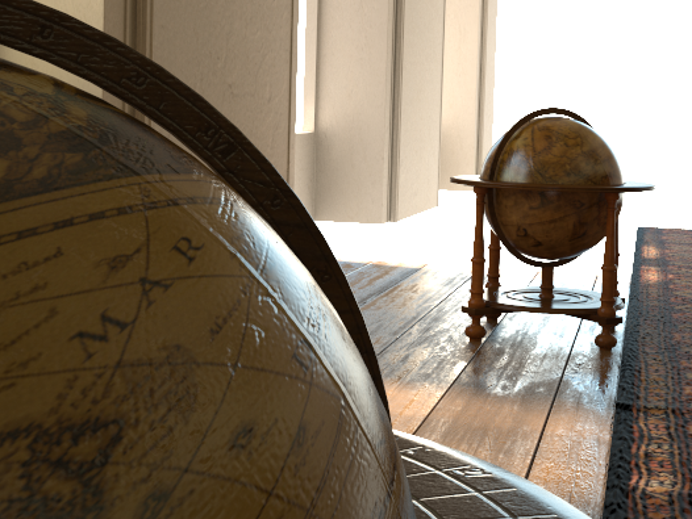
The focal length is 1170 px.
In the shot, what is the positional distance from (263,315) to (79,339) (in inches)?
5.9

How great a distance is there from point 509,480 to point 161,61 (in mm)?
6855

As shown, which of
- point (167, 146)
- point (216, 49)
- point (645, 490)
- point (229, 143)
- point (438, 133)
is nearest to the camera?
point (167, 146)

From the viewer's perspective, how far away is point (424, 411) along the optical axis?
17.7ft

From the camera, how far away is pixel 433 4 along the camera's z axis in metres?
17.0

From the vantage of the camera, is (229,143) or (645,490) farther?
(645,490)

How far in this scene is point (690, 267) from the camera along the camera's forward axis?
1098cm

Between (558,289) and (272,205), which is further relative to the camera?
(558,289)

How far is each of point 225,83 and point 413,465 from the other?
25.9 ft

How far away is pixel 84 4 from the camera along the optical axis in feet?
23.2

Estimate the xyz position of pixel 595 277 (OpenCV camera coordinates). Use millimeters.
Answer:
(2191, 160, 10244)

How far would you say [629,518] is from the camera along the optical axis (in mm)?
3942

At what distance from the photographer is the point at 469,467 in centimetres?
120

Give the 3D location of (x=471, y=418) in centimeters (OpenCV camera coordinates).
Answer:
(57, 72, 530)

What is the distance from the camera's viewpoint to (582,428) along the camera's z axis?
17.0 feet

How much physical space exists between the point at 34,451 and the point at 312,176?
1439 centimetres

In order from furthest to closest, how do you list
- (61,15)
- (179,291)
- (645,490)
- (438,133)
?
(438,133) > (645,490) > (61,15) > (179,291)

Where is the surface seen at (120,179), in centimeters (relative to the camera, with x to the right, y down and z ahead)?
(-14, -5, 73)

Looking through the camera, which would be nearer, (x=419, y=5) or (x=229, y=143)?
(x=229, y=143)

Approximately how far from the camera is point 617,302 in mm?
7254

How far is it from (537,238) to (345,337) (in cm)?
631

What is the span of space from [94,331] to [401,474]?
1.03 feet

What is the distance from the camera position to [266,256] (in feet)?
2.63
